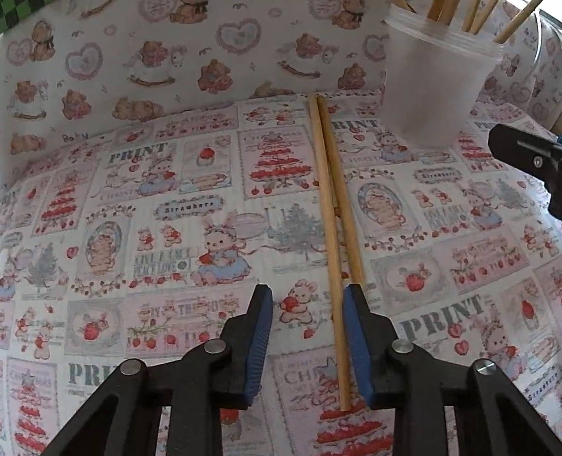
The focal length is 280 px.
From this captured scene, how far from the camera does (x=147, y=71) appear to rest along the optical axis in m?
0.19

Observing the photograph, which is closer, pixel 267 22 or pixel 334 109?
pixel 267 22

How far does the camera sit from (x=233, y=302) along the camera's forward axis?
0.13m

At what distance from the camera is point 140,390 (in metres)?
0.06

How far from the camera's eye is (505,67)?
0.24 metres

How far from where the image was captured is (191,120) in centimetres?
22.6

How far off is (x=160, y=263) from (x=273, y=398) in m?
0.09

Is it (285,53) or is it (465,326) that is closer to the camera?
(465,326)

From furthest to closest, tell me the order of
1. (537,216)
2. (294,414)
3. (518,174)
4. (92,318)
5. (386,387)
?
(518,174) → (537,216) → (92,318) → (294,414) → (386,387)

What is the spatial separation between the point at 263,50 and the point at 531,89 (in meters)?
0.38

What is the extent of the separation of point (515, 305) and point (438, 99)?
0.496 ft

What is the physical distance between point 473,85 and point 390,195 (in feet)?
0.36

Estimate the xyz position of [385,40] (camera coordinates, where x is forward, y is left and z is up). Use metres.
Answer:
(0.213, -0.096, 0.179)

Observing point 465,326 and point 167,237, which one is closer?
point 465,326

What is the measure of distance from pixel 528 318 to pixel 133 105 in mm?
342

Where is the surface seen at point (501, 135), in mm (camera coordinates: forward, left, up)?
(102, -107, 45)

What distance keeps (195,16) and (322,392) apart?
0.26 m

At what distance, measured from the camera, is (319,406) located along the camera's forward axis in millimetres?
104

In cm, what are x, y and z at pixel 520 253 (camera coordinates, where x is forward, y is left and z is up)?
(14.3, -16.3, -1.9)

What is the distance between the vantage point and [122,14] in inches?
5.64

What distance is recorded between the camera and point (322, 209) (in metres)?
0.16

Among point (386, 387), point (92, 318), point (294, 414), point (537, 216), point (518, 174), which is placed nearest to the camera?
point (386, 387)

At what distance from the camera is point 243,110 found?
23.3cm
